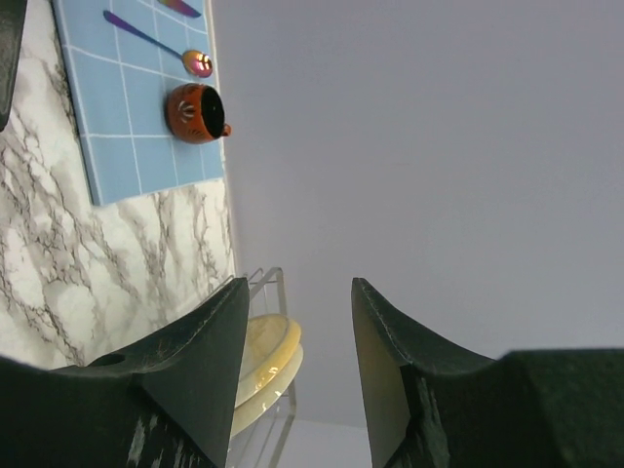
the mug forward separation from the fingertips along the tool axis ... 373mm
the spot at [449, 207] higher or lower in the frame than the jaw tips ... higher
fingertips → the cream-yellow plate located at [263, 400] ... 246mm
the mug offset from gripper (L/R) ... left: 151mm
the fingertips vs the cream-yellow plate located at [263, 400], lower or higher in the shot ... higher
